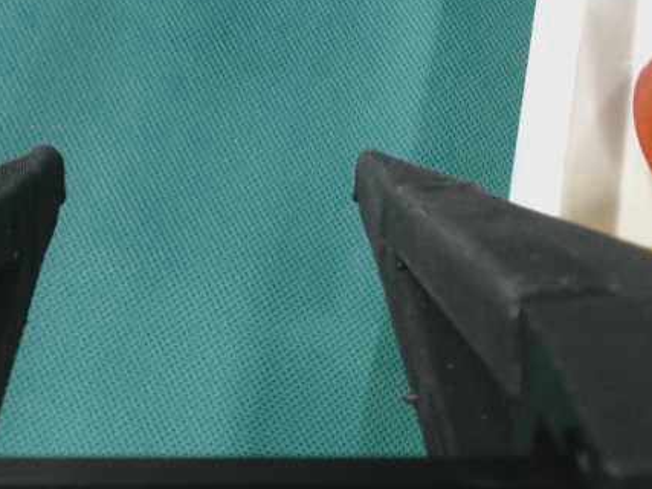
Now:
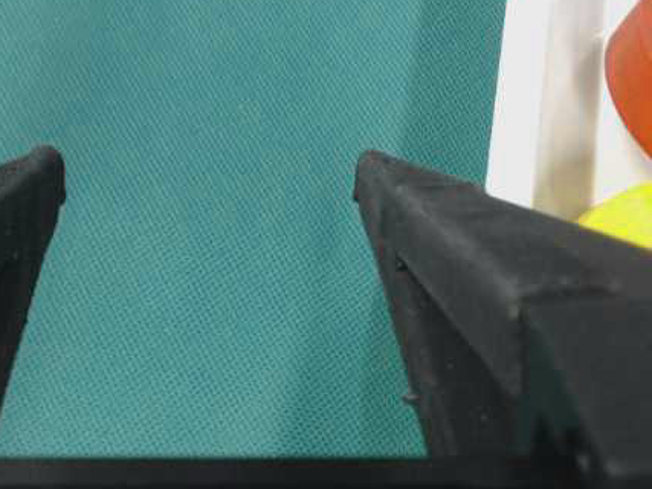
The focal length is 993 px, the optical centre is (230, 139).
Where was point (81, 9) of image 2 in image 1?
[64, 29]
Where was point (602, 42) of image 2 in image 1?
[630, 80]
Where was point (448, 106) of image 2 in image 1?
[461, 143]
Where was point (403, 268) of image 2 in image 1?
on the gripper
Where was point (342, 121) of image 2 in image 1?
[345, 158]
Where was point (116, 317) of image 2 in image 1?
[93, 371]
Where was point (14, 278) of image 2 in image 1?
on the gripper
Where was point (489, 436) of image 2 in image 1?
on the gripper
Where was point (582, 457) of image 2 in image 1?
on the gripper
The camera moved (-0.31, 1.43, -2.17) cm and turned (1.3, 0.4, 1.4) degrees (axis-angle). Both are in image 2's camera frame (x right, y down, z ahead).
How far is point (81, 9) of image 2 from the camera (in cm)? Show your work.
Same point in image 1: (64, 29)
Lens distortion: small
With the camera's turn undone = (64, 29) rotated by (-1.3, -0.4, -1.4) degrees = (55, 56)
Disparity in y = 56 - 9 = 47 px
Pixels from centre = 56 - 139 = -83 px
Depth = (focal length * move down - pixels from centre * move ahead) / disparity = (993 * 1.43 - (-83) * (-2.17)) / 47 = (1419.99 - 180.11) / 47 = 1239.88 / 47 = 26.4 cm
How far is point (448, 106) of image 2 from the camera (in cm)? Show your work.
Same point in image 1: (461, 143)
Lens distortion: small
With the camera's turn undone = (461, 143) rotated by (-1.3, -0.4, -1.4) degrees = (454, 160)
Disparity in y = 160 - 106 = 54 px
Pixels from centre = 160 - 139 = 21 px
Depth = (focal length * move down - pixels from centre * move ahead) / disparity = (993 * 1.43 - 21 * (-2.17)) / 54 = (1419.99 - (-45.57)) / 54 = 1465.56 / 54 = 27.1 cm
